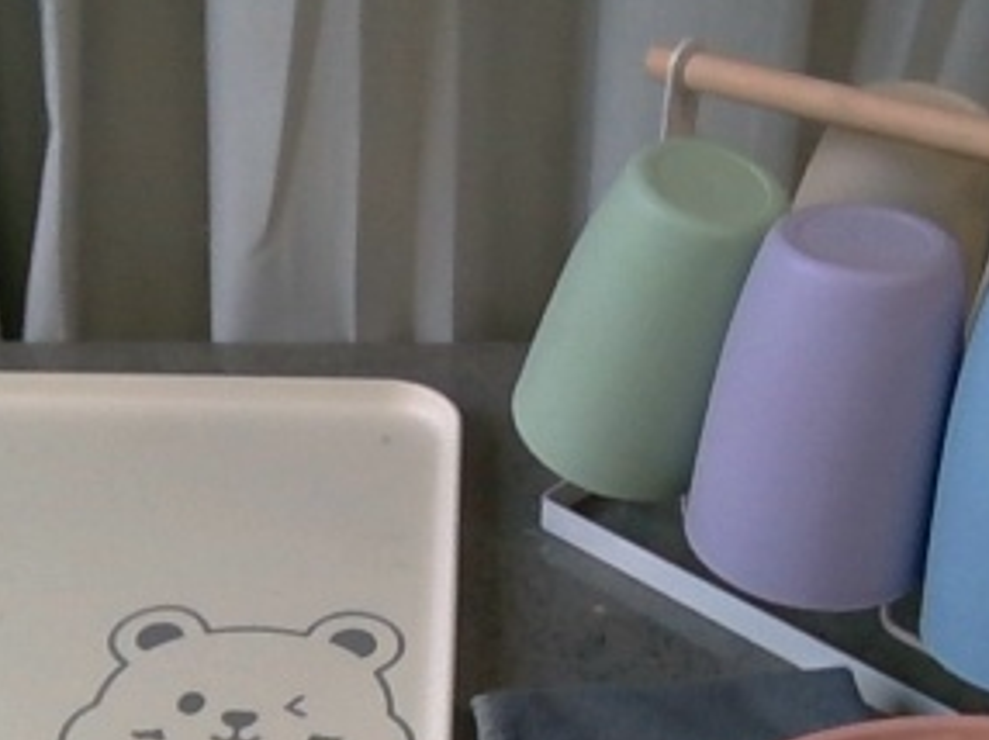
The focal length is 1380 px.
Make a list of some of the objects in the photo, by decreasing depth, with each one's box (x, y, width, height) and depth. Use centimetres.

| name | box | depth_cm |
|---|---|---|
| green cup | [512, 138, 273, 363] | 44.9 |
| purple cup | [685, 204, 280, 408] | 38.8 |

